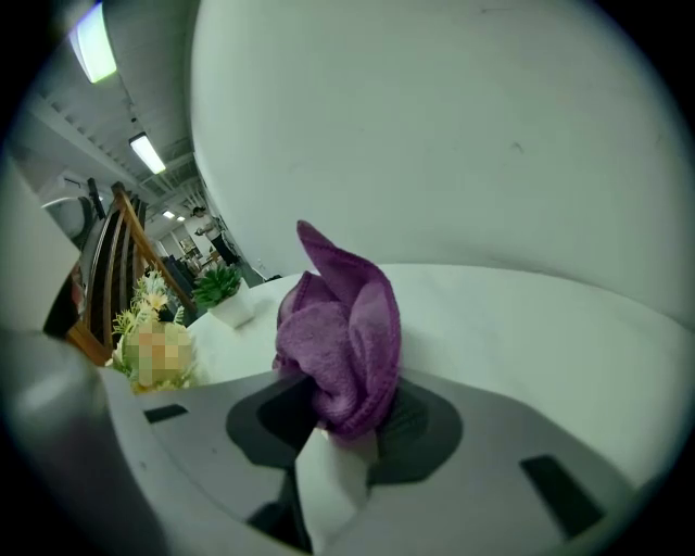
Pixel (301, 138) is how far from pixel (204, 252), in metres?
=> 4.742 metres
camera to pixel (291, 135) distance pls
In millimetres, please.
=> 269 millimetres
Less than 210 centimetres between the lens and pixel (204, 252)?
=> no
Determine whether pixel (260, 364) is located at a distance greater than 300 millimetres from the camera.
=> no
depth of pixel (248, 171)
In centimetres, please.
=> 52.5 centimetres
